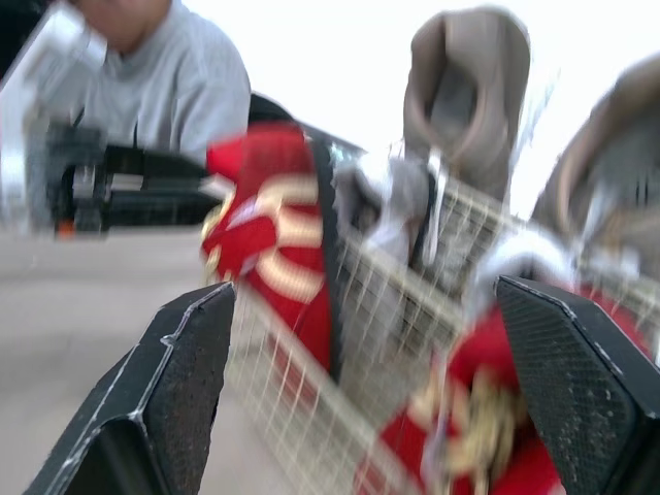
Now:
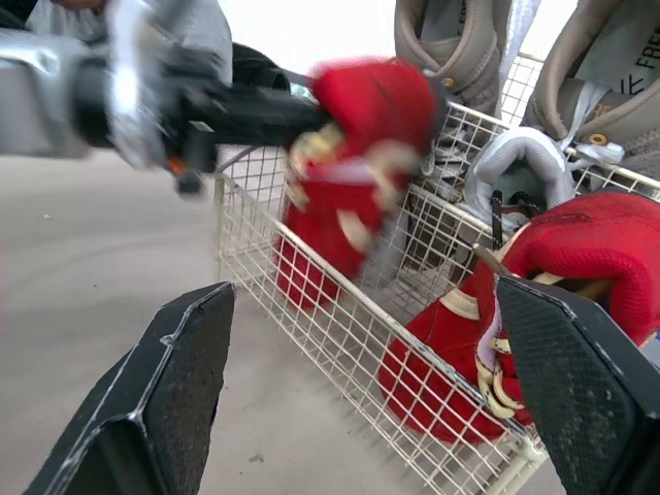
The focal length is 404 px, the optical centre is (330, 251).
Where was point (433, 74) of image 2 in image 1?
[440, 160]
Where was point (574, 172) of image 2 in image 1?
[584, 288]
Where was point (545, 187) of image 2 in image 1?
hidden
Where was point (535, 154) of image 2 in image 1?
[542, 272]
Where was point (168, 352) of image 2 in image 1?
on the gripper
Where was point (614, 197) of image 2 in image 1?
hidden
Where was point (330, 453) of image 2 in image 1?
out of view
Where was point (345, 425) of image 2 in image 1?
out of view
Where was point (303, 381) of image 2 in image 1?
[270, 481]
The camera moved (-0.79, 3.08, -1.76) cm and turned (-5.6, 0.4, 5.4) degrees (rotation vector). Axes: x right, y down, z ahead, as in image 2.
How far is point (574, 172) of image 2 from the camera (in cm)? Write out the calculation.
In image 1: (584, 288)
Lens distortion: small
Without the rotation = (584, 288) rotated by (5.6, -0.4, -5.4) degrees = (580, 225)
Parallax in y = 225 - 172 = 53 px
Pixels from centre = 225 - 251 = -26 px
Depth = (focal length × move down - pixels from centre × move ahead) / parallax = (404 × 3.08 - (-26) × (-1.76)) / 53 = (1244.32 - 45.76) / 53 = 1198.56 / 53 = 22.6 cm
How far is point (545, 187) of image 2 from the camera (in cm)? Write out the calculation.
In image 1: hidden, so can't triangulate
Depth ≈ 20.5 cm
